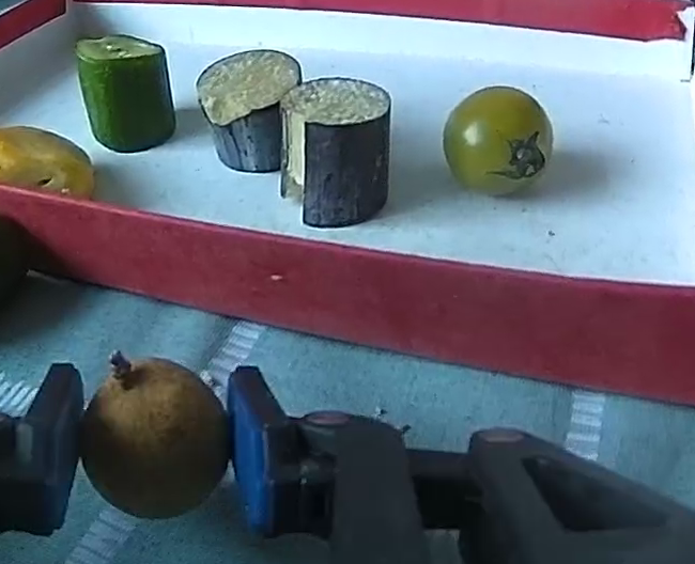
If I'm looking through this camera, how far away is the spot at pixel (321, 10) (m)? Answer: 0.350
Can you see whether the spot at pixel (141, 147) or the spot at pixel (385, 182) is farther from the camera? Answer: spot at pixel (141, 147)
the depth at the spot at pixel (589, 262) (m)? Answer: 0.226
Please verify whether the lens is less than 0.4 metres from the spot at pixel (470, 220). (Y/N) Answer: Y.
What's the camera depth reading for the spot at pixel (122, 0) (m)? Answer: 0.378
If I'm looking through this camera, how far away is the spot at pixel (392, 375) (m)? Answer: 0.197
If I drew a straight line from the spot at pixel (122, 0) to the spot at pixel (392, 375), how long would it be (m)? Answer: 0.276
